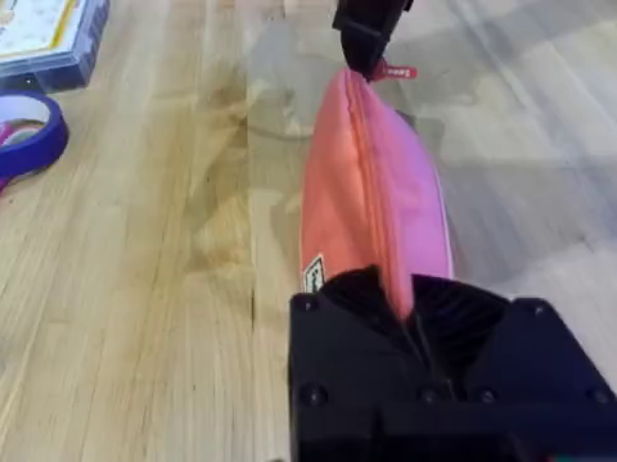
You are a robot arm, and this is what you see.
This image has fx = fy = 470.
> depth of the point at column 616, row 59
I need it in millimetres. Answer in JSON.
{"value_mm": 425}
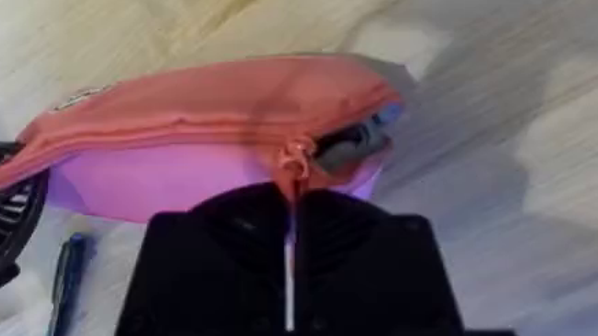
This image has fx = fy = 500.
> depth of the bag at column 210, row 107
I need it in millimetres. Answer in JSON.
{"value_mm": 224}
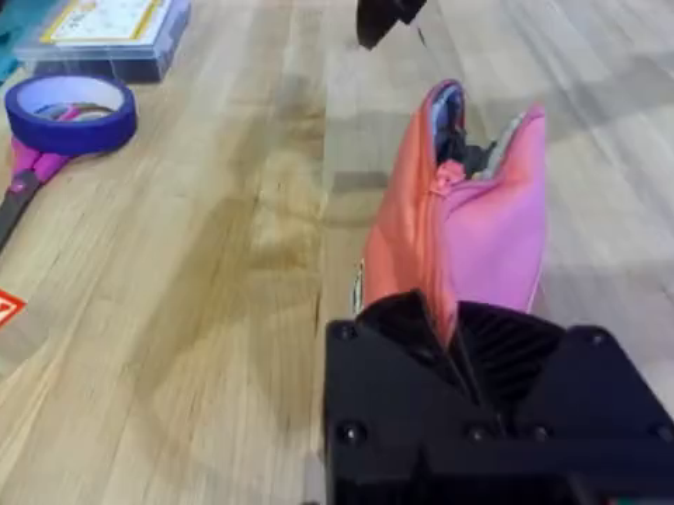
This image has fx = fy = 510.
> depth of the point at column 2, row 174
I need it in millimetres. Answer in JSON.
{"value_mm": 390}
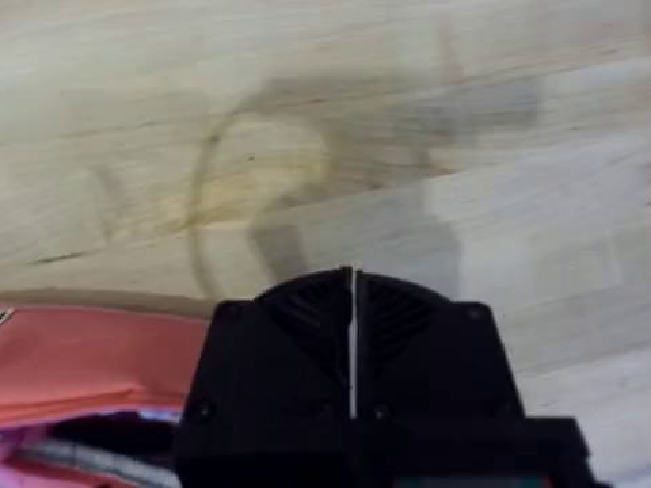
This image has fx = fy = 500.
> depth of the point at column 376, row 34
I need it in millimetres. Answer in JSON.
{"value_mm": 284}
